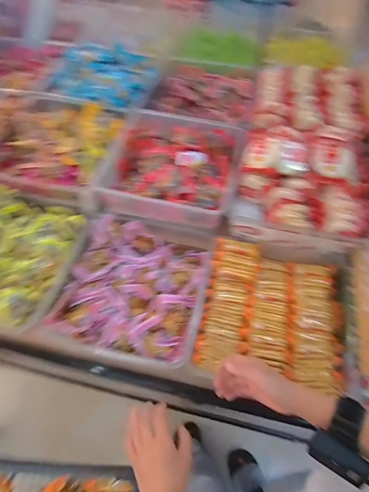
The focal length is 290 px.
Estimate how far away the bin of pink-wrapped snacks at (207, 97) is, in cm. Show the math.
Opposite edges: (154, 89), (253, 101)
Actual size ≈ 28.7 cm
Size in the image = sqrt((253 - 154)^2 + (101 - 89)^2) = 100 px
Depth = focal length * actual size / size in the image = 290 * 28.7 / 100 = 83.2 cm
